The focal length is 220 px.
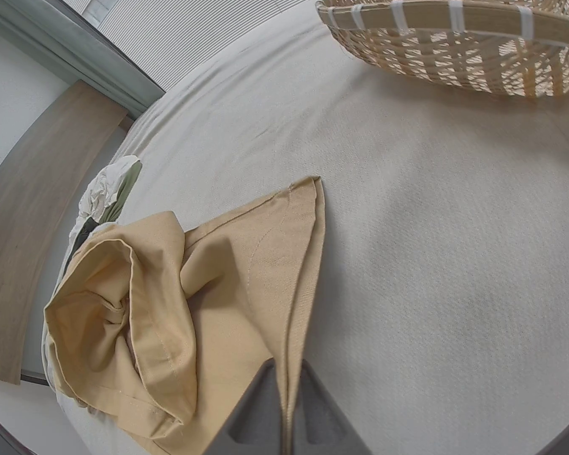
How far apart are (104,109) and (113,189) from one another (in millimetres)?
989

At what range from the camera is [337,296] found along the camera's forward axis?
0.114m

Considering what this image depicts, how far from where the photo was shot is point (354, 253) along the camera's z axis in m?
0.121

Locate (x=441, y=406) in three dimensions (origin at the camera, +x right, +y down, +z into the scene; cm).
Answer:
(7.0, 7.8, 6.4)

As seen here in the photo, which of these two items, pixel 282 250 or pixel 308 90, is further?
pixel 308 90

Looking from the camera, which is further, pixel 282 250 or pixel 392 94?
pixel 392 94

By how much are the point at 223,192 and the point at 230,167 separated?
34 mm

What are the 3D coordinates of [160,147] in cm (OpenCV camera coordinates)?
(-29.0, -19.2, 46.1)

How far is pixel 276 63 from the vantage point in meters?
0.337

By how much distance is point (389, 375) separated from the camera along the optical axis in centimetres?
8.3

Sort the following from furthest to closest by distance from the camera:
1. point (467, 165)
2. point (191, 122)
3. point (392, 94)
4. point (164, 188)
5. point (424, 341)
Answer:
1. point (191, 122)
2. point (164, 188)
3. point (392, 94)
4. point (467, 165)
5. point (424, 341)

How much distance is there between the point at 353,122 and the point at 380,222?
3.79 inches

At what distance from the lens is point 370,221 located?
0.403 feet

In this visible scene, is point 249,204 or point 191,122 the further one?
point 191,122

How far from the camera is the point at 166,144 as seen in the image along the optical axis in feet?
1.452

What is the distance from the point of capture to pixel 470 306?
77mm

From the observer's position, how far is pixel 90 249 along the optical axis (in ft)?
0.466

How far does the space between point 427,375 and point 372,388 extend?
0.086 feet

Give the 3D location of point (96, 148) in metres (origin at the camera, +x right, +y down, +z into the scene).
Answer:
(-0.983, -0.433, 0.903)

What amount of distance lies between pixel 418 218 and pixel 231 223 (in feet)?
0.429

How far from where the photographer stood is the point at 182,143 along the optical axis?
37.9cm

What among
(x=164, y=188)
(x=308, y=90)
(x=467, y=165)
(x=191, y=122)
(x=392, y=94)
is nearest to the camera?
(x=467, y=165)

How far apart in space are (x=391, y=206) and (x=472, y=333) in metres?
0.078
